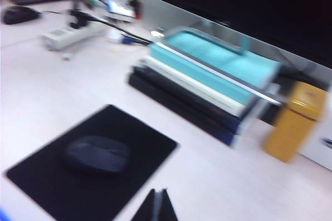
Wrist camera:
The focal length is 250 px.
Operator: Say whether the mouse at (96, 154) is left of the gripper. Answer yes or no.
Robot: Yes
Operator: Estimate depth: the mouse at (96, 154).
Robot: ~39.5 centimeters
